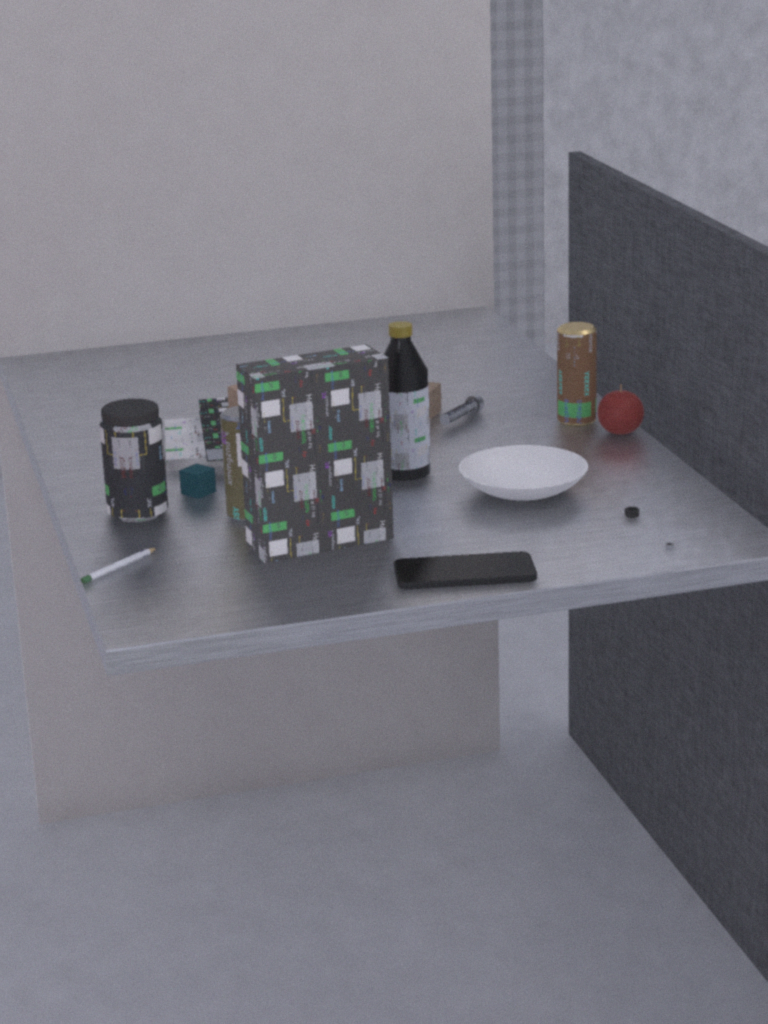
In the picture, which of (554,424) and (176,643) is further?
(554,424)

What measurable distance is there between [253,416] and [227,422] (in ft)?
0.462

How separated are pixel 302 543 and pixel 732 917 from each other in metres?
1.087

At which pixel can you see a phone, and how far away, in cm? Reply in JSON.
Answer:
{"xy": [464, 570], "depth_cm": 232.0}

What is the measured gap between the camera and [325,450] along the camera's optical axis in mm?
2365

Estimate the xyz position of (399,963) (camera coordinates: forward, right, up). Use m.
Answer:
(3.061, 0.023, -0.668)

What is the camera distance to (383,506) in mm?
2419

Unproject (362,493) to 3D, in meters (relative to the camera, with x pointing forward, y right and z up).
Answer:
(2.402, -0.025, 0.021)

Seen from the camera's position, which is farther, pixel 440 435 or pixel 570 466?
pixel 440 435

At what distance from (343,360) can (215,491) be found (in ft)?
1.106

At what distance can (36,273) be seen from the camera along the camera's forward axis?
3.167 m

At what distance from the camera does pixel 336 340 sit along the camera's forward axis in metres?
3.226

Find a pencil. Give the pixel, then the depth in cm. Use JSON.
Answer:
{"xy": [116, 565], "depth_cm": 237.3}

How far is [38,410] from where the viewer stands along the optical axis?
2942mm

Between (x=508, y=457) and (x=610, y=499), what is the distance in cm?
16.3

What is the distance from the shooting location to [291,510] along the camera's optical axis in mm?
2372

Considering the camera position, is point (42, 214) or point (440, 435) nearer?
point (440, 435)

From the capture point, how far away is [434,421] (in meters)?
2.840

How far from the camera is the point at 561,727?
3757mm
